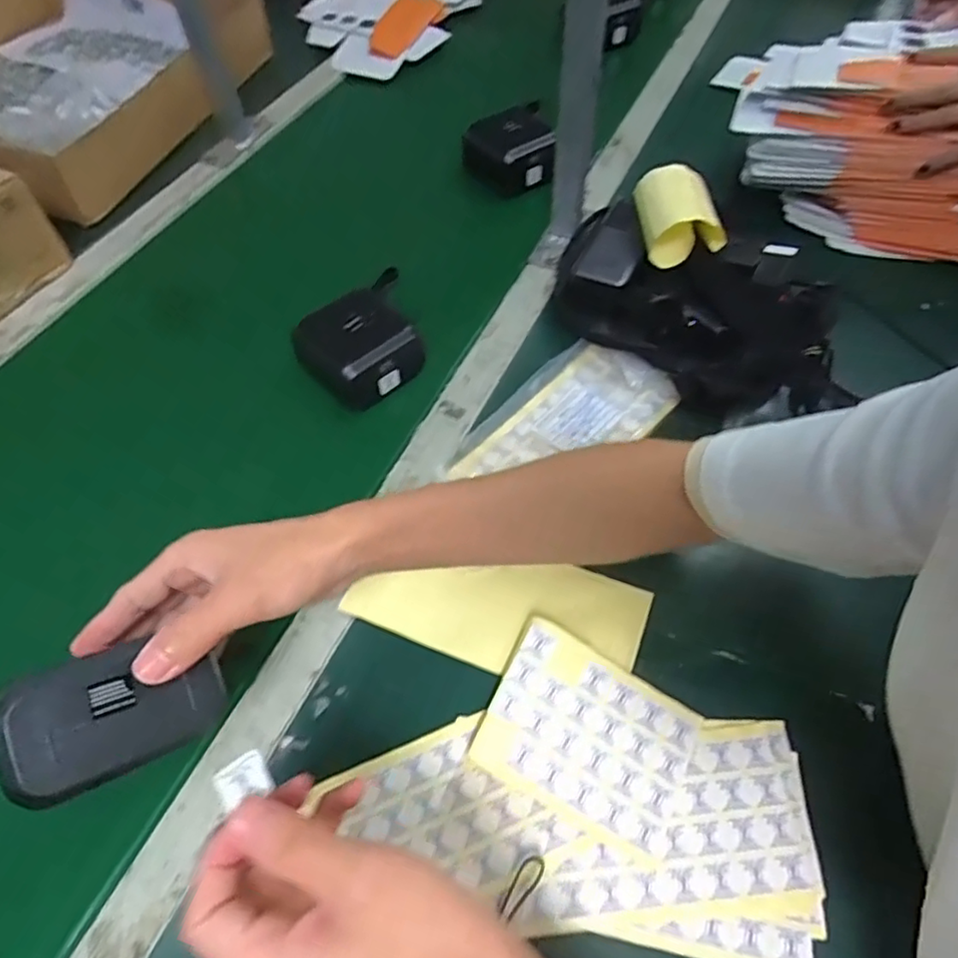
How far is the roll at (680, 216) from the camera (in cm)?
58.3
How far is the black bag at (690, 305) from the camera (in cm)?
56.9
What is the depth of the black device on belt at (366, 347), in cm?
56.2
